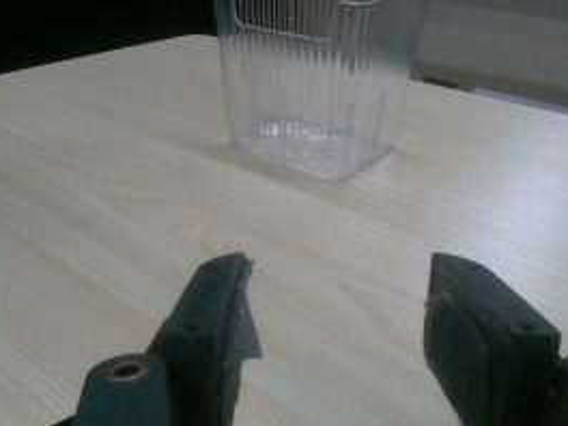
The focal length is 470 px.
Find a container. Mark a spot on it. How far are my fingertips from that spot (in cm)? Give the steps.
Where the fingertips would meet: pixel (331, 285), depth ≈ 11.2 cm
Container: pixel (319, 54), depth ≈ 25.8 cm
Ahead = object depth - fingertip depth = 25.8 - 11.2 = 14.6 cm
Right of the fingertips ≈ 0.5 cm
Down from the fingertips ≈ -11.9 cm
Distance = √(ahead² + right² + down²) = √(14.6² + 0.5² + (-11.9)²) = 18.8 cm
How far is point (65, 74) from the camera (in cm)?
46.2
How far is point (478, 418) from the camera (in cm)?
7.7
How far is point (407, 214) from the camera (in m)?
0.274
